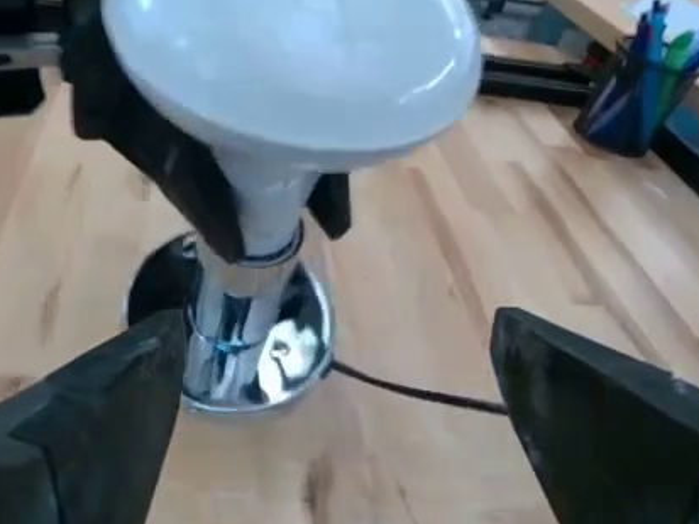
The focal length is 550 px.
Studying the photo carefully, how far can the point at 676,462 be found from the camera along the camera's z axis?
0.07 m

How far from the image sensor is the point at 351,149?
0.468 feet

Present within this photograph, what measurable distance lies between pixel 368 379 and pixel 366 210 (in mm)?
159

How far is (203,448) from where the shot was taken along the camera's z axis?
266mm

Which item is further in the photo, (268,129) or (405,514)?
(405,514)

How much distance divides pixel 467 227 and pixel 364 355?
0.17 meters

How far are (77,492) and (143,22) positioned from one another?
11.3 centimetres

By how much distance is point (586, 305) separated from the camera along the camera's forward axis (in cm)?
42.1

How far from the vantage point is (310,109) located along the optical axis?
138 millimetres

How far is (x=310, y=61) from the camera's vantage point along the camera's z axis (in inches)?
5.46

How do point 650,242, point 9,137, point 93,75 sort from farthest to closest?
point 650,242 > point 9,137 > point 93,75

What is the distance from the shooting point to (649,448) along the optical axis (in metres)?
0.07

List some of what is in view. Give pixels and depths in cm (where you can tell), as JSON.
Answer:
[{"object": "pen cup", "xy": [630, 88], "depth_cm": 58.6}, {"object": "bulb", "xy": [291, 46], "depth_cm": 13.8}, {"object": "socket", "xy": [242, 342], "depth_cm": 24.5}, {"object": "cord", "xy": [408, 393]}]

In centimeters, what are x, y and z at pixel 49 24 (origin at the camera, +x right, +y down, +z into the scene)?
(-9.8, -7.8, 16.7)

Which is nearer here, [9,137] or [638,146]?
[9,137]

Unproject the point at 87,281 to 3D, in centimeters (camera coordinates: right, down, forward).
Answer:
(-16.0, 1.2, 31.8)

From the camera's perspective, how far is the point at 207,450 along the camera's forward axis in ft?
0.87

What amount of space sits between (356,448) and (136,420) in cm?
22.7
